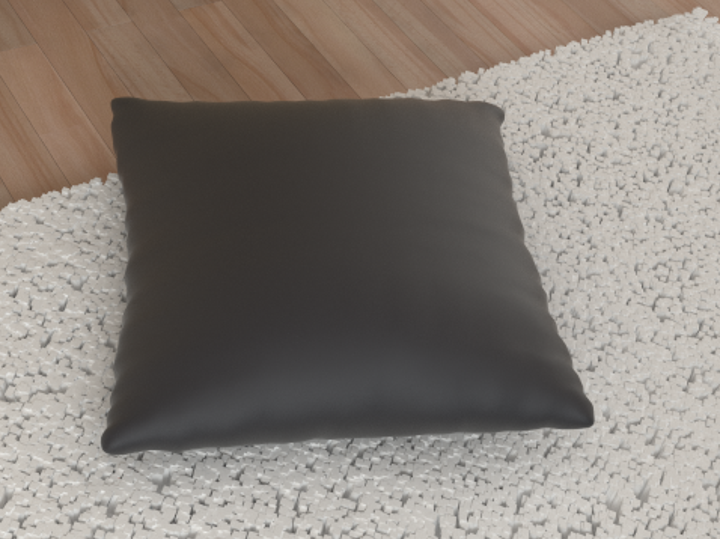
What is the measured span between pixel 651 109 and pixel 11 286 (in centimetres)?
109

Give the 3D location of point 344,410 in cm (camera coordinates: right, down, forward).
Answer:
(-2, 16, 155)

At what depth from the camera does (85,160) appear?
6.47 ft

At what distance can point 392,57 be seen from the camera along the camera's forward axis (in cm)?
226

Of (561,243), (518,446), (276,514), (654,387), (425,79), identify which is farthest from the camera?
(425,79)

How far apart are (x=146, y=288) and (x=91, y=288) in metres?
0.16

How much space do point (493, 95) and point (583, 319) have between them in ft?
1.62

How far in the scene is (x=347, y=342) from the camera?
155 centimetres

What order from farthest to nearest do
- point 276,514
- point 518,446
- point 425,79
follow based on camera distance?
point 425,79
point 518,446
point 276,514

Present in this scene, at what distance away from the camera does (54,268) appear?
176 cm

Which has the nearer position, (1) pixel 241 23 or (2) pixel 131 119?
(2) pixel 131 119

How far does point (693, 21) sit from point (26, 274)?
1.32m

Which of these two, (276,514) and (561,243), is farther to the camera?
(561,243)

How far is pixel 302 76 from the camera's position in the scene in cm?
219

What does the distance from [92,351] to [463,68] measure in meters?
0.90

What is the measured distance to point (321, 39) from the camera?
7.44ft

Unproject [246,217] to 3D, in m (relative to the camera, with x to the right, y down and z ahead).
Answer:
(-0.14, -0.07, 1.66)

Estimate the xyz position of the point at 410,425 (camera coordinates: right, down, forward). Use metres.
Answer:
(0.06, 0.18, 1.57)

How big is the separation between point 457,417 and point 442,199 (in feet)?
0.97

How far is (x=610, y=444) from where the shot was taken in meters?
1.70

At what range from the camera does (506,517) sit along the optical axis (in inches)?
62.8

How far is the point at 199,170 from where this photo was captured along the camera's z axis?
5.68 ft

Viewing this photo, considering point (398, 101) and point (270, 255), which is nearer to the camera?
point (270, 255)
